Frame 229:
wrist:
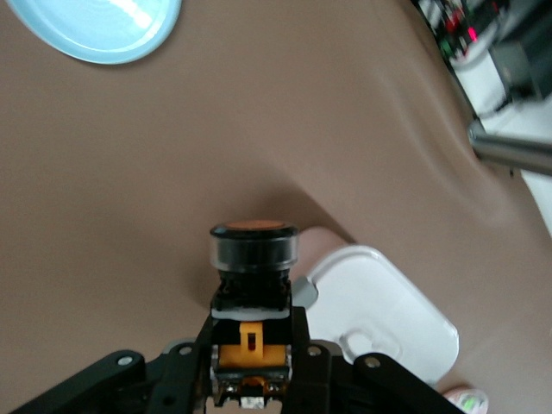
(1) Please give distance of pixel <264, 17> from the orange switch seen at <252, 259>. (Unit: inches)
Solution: 16.6 inches
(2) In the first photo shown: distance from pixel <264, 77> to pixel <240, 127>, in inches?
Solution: 3.0 inches
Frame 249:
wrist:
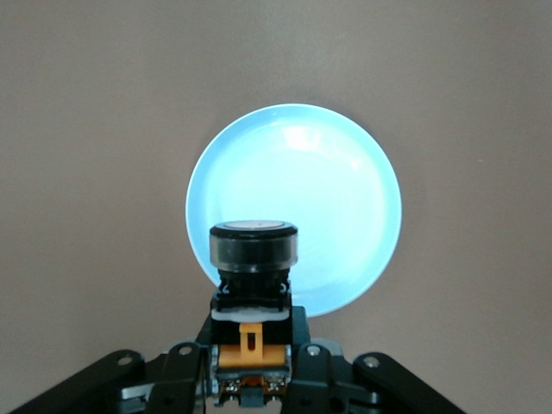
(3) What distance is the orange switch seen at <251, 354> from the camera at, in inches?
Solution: 4.7 inches
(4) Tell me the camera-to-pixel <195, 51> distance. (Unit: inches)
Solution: 11.6 inches
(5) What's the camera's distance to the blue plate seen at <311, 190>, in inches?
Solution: 11.9 inches
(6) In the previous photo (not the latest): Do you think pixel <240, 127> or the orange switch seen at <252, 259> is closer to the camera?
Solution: The orange switch seen at <252, 259>
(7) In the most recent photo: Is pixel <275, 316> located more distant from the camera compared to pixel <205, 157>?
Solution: No
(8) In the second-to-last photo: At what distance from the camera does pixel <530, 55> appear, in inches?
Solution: 18.4 inches
